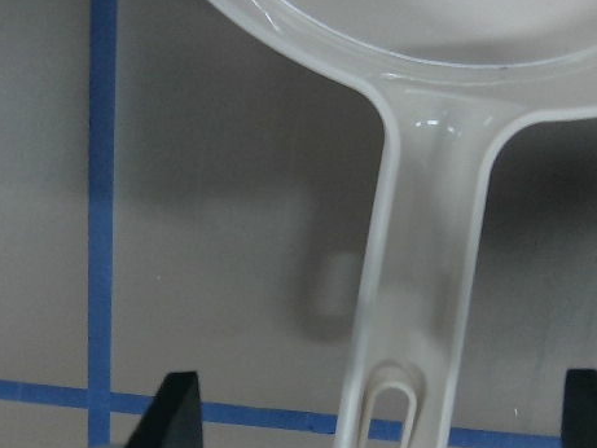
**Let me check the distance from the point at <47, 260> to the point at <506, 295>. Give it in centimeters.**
Roughly 18.9 cm.

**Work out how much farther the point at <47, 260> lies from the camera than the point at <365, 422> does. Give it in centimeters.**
Roughly 7.7 cm.

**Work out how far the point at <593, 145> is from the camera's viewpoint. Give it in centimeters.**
Roughly 22.8 cm.

